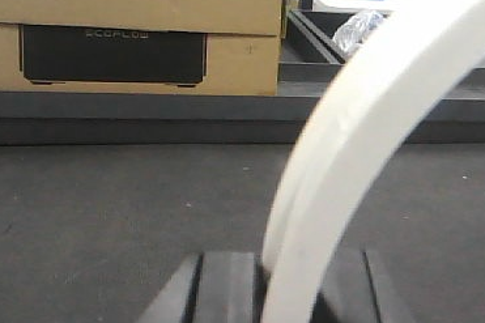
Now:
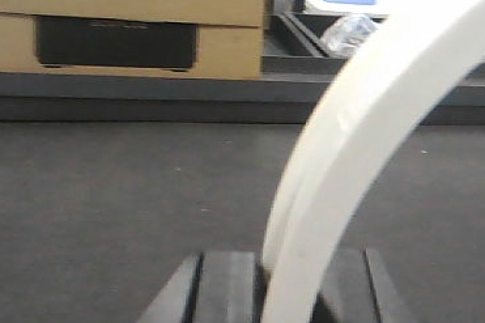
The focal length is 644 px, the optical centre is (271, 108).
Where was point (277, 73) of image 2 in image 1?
[291, 84]
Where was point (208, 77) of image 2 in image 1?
[220, 93]
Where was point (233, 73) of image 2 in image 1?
[245, 87]
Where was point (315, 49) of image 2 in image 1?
[330, 53]
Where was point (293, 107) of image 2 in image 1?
hidden
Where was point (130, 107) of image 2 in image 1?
[129, 127]
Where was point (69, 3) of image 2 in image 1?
[60, 10]
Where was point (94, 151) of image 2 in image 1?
[89, 180]
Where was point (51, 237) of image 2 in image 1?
[39, 297]
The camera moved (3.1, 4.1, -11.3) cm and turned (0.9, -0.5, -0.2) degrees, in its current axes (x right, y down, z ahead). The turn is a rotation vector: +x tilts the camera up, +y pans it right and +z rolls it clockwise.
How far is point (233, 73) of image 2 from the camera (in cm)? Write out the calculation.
In image 1: (245, 87)
Lens distortion: small
Corrected for the turn = (245, 87) rotated by (-0.9, 0.5, 0.2) degrees = (251, 97)
Disparity in y = 97 - 73 = 24 px
Pixels from centre = 97 - 108 = -11 px
Depth = (focal length * move down - pixels from centre * move ahead) / disparity = (644 * 4.1 - (-11) * (-11.3)) / 24 = (2640.4 - 124.3) / 24 = 2516.1 / 24 = 104.8 cm
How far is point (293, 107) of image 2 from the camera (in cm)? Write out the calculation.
In image 1: hidden, so can't triangulate
Depth ~ 104.9 cm
